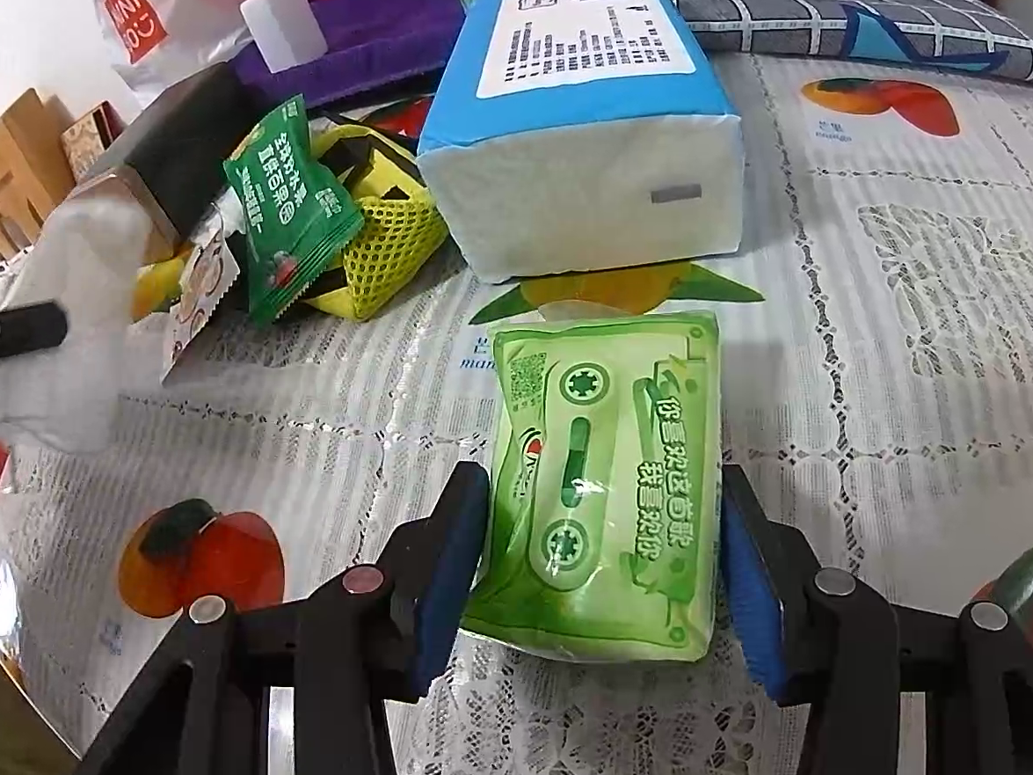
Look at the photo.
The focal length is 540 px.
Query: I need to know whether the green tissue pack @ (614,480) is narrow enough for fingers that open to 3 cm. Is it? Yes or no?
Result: no
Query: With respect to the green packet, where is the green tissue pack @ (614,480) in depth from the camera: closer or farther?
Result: closer
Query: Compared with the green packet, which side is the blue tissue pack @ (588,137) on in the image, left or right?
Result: right
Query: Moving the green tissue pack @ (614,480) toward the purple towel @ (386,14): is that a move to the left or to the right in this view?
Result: left
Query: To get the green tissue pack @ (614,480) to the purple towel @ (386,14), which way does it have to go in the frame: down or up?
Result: up
